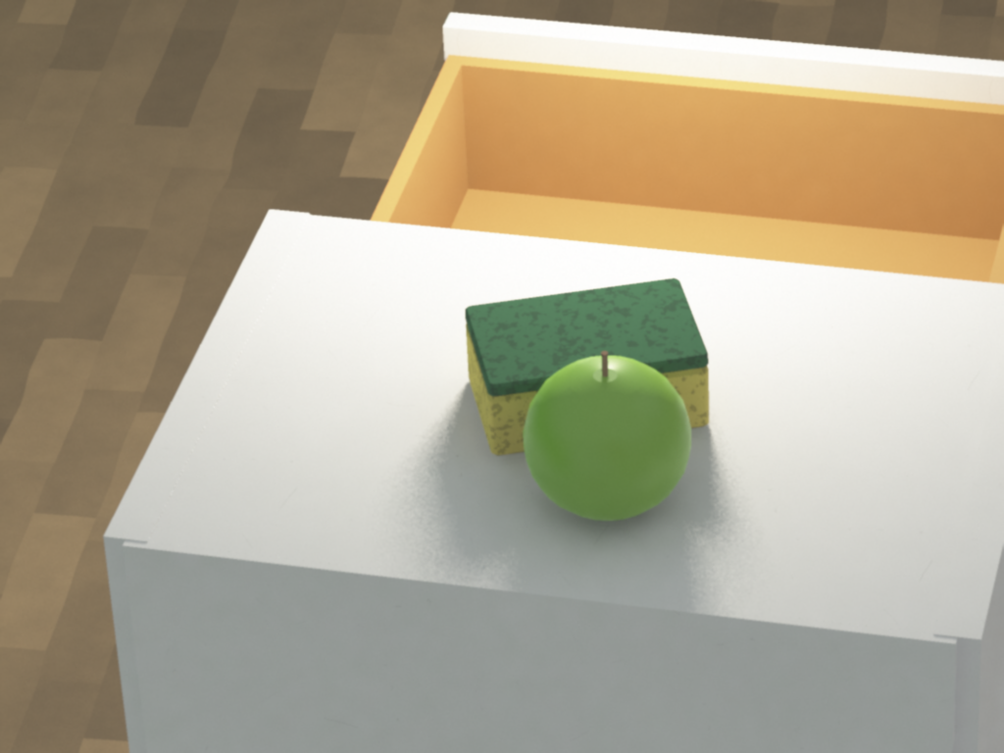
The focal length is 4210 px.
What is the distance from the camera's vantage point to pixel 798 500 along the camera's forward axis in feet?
5.23

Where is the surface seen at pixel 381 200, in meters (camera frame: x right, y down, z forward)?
(-0.052, -0.077, 1.839)

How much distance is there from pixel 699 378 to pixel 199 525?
0.20m

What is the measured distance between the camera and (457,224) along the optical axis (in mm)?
1944

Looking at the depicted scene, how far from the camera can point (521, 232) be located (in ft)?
6.35

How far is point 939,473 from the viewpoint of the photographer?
1.61 metres

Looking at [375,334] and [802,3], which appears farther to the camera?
[802,3]

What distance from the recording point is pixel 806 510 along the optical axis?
1.59m

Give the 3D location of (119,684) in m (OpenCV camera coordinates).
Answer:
(-0.216, 0.174, 2.379)

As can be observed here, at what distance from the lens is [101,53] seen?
2.94m

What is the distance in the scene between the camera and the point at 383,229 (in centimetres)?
175.7

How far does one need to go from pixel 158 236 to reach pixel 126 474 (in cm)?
25.7

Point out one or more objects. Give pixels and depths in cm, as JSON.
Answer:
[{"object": "sponge", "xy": [576, 332], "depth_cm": 163.0}]

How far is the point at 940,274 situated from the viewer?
1.90 meters

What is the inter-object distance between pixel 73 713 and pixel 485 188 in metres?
0.54

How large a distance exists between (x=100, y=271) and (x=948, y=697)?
1.27m

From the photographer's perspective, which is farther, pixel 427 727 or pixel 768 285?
pixel 768 285

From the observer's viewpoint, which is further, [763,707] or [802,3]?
[802,3]
